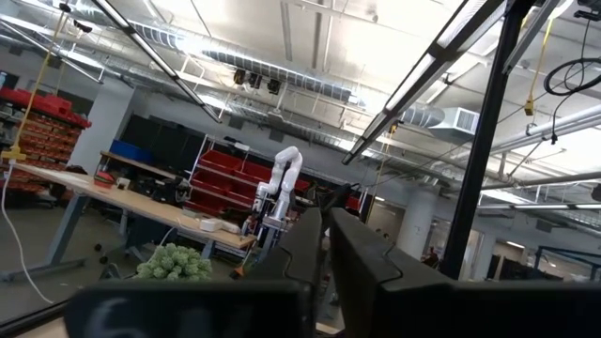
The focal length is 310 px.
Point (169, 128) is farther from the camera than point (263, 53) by 0.96 m.
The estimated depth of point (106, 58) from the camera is 5.05 m.
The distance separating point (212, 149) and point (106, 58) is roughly 2.48 m.
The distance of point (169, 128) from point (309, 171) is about 2.36 m.
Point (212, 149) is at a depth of 4.69 m.
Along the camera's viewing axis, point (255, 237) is 2.59 m out.
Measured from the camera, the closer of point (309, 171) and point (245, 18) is point (245, 18).
